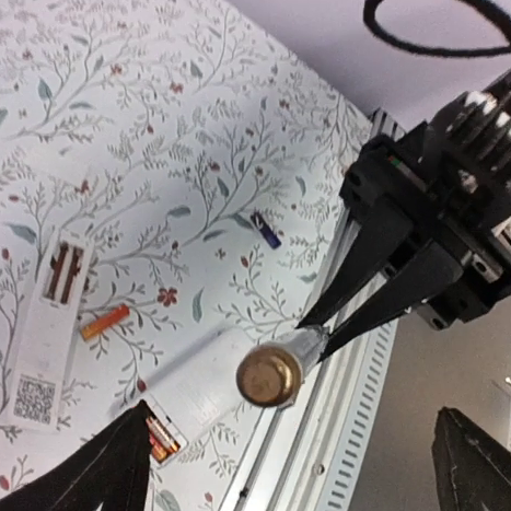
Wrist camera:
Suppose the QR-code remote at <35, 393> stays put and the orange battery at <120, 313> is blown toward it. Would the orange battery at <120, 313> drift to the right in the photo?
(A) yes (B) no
B
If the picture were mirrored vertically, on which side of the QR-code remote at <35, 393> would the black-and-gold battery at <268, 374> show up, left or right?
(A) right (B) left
A
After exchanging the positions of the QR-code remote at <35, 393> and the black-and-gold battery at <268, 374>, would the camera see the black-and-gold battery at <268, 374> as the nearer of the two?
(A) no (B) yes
A
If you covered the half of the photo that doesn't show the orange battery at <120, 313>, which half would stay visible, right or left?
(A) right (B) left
B
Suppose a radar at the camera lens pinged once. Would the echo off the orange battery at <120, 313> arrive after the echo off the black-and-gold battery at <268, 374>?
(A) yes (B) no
A
